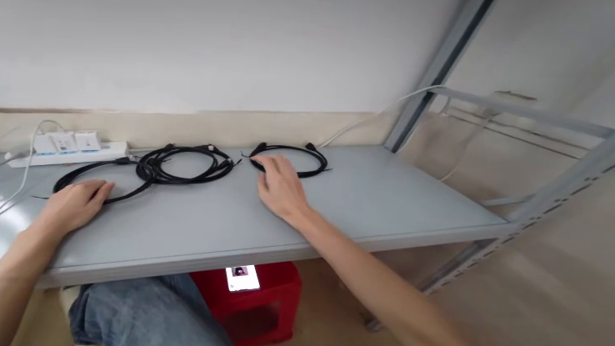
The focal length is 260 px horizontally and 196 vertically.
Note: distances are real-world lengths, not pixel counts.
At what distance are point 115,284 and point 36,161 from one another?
14.98 inches

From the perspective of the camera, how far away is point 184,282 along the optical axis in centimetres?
45.5

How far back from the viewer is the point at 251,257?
383 millimetres

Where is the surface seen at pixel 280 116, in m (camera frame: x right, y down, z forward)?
(-0.070, -0.191, 0.672)

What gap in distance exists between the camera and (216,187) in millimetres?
492

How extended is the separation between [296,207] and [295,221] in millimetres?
28

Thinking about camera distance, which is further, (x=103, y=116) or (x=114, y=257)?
(x=103, y=116)

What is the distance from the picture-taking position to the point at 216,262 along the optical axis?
36.2 centimetres

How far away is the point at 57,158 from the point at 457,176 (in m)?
0.988

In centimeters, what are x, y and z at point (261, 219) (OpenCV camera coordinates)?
(-7.8, 10.2, 43.7)

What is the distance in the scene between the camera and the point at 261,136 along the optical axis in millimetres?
679

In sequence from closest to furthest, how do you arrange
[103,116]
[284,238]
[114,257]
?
[114,257]
[284,238]
[103,116]

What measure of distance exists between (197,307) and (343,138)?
62.2cm

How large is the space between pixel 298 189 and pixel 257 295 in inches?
16.30

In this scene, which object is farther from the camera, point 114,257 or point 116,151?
point 116,151

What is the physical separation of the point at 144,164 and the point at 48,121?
0.216 m

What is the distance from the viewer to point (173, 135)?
59.4 cm

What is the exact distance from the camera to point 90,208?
1.117 ft

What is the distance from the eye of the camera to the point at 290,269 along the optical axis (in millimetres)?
689

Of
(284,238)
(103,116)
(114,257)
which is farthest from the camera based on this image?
(103,116)

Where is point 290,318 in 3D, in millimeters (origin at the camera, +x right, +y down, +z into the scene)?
(-57, 568, 814)

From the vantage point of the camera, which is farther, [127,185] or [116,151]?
[116,151]

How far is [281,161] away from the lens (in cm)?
44.9
